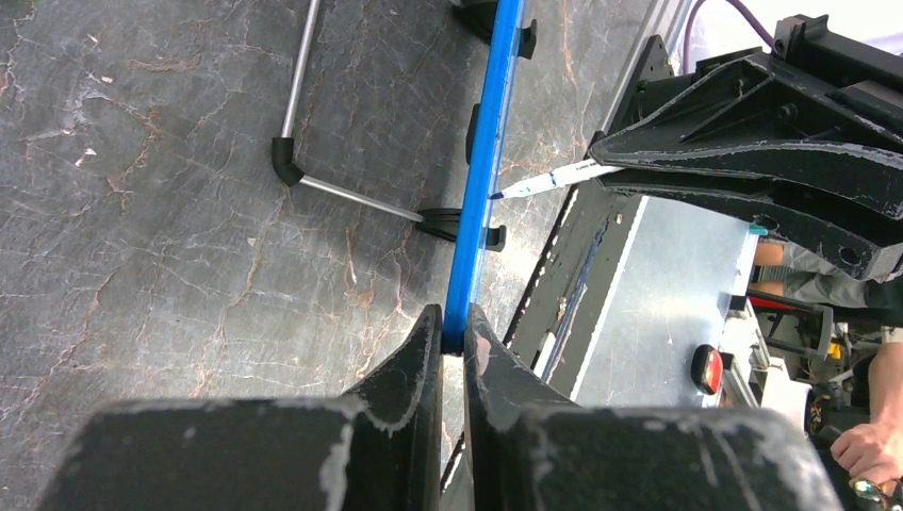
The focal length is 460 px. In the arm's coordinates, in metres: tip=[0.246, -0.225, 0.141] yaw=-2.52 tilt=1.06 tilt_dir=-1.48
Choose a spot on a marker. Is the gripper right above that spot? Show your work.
Marker: pixel (581, 170)
Spot straight below the gripper: (287, 287)
Error right in the picture ≈ 0.104 m
Error up in the picture ≈ 0.059 m
Picture right, in the arm's axes = (cos(yaw), sin(yaw)) = (cos(-2.52), sin(-2.52)) = (-0.813, -0.582)
Picture up, in the arm's axes = (-sin(yaw), cos(yaw)) = (0.582, -0.813)
Move = error right × picture right + error up × picture up = 0.104 × (-0.813, -0.582) + 0.059 × (0.582, -0.813) = (-0.050, -0.108) m
Target = tip + move = (0.246, -0.225) + (-0.050, -0.108) = (0.196, -0.333) m
Length of the move = √((-0.050)² + (-0.108)²) = 0.119 m
Lined up (within 0.02 m)? 0.119 ≥ 0.02, so no
